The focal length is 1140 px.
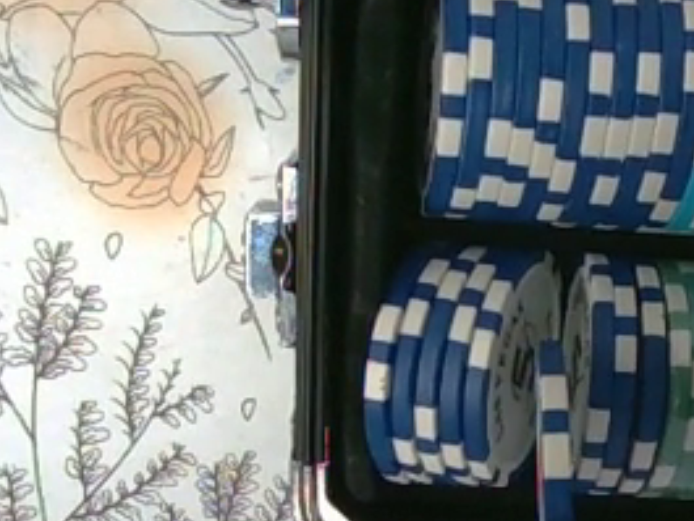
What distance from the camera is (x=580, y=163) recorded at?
0.16 m

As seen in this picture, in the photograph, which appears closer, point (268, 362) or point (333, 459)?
point (333, 459)

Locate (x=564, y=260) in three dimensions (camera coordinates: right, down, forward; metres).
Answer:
(0.035, 0.000, 0.182)

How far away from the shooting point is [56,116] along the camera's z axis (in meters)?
0.21

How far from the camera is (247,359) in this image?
8.51 inches

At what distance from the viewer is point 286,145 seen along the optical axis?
20.9 cm

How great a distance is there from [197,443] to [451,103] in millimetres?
93

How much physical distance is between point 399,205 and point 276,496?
0.248 ft

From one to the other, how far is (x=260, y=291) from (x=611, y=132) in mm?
59

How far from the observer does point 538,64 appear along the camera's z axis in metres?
0.16

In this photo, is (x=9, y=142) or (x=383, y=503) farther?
(x=9, y=142)

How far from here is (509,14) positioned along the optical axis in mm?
159

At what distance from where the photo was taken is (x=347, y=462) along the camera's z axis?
0.18m

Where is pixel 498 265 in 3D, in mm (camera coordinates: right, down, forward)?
(24, 1, 174)

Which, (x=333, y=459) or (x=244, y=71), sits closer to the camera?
(x=333, y=459)

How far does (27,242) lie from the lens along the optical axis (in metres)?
0.21

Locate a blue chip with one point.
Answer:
(556, 459)

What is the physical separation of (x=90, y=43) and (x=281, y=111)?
0.108 feet
